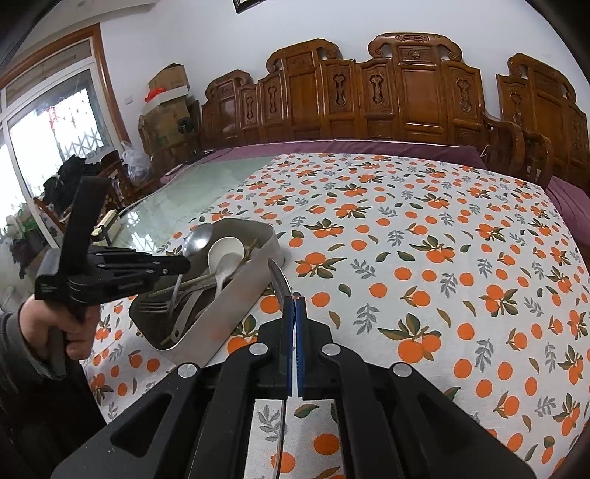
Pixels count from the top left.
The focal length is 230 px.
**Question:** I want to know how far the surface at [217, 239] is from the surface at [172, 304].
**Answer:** 12.9 cm.

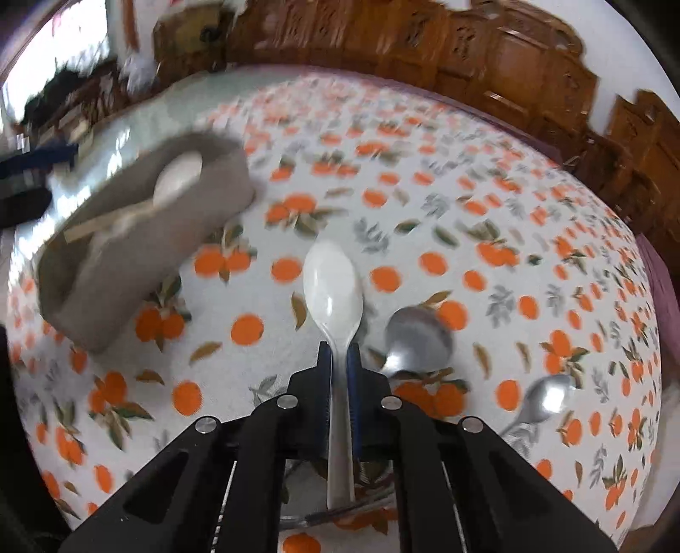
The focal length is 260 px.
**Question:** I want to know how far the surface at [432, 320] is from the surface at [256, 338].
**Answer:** 10.9 cm.

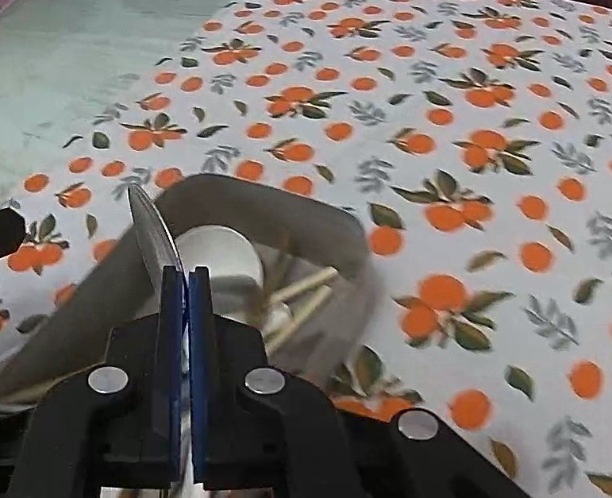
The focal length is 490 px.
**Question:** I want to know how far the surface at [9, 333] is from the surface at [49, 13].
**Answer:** 62.0 cm.

